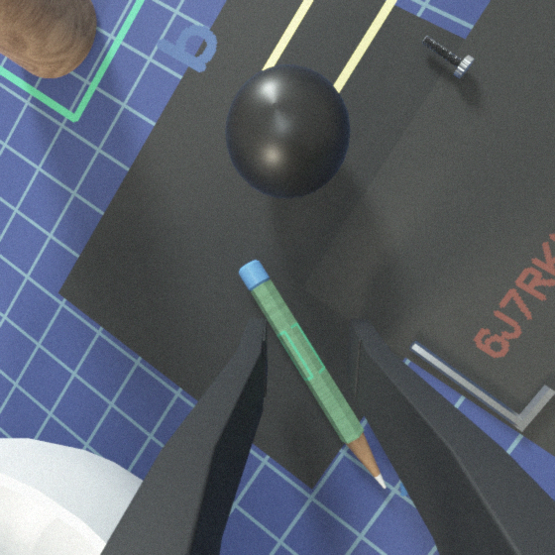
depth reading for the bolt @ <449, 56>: 131 mm
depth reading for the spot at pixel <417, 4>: 137 mm
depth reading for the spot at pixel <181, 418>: 155 mm
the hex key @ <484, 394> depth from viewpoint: 128 mm
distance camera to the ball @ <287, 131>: 105 mm
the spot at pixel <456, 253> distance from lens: 134 mm
